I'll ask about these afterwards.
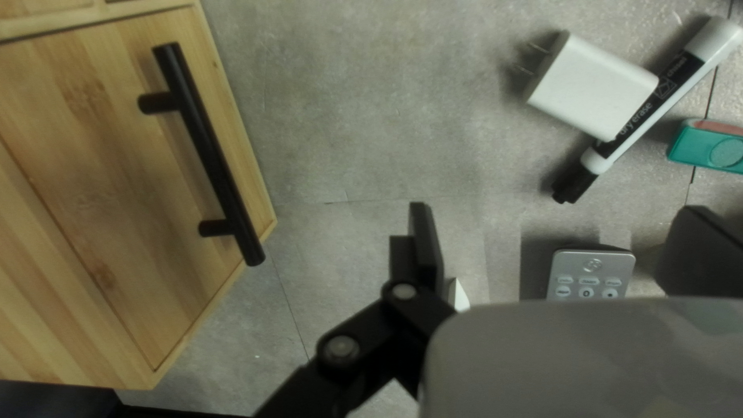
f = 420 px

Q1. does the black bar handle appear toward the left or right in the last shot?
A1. Left

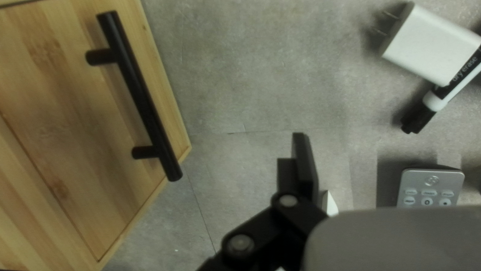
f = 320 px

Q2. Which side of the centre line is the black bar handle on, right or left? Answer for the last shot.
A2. Left

